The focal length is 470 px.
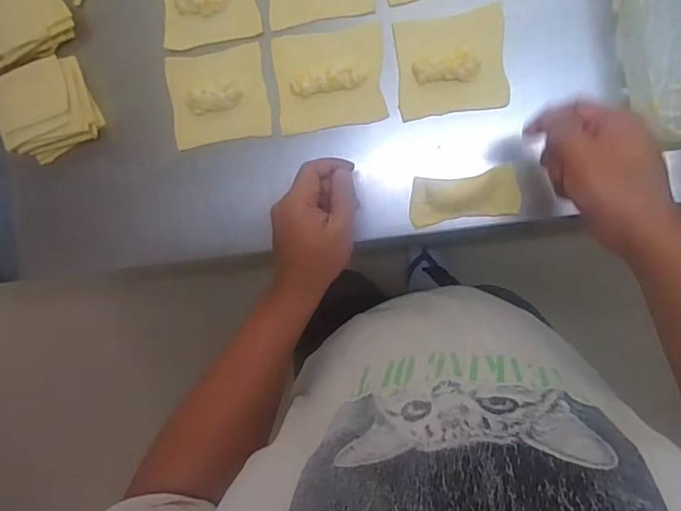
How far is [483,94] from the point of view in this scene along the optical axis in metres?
0.485

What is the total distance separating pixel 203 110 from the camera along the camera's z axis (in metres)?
0.517

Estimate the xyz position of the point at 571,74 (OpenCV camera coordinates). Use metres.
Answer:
(0.229, -0.179, 0.469)

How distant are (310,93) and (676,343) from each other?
0.393 meters

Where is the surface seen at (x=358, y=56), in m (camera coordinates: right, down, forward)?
(0.018, -0.206, 0.493)

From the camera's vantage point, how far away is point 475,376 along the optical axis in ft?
1.128

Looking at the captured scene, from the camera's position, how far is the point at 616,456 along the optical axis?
0.251 meters

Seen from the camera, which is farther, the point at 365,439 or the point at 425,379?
the point at 425,379

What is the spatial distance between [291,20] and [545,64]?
0.868 ft

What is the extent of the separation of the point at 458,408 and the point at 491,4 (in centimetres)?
39.1

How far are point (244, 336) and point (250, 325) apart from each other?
1.2 cm

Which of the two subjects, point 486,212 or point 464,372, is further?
point 486,212

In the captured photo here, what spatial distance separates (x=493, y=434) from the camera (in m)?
0.285

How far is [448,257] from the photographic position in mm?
1358

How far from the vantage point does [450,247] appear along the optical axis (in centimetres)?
136.0

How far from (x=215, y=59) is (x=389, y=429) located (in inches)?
16.37

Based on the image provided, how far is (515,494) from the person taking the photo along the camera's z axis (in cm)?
24.3

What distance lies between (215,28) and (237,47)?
0.030 metres

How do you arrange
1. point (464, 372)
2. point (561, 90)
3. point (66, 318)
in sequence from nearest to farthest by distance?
point (464, 372)
point (561, 90)
point (66, 318)

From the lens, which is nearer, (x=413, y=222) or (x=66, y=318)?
(x=413, y=222)

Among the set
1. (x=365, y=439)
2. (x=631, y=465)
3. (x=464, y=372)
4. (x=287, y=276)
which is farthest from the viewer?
(x=287, y=276)

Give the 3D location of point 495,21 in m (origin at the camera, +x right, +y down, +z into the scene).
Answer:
(0.154, -0.232, 0.472)

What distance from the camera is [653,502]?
22.3 cm
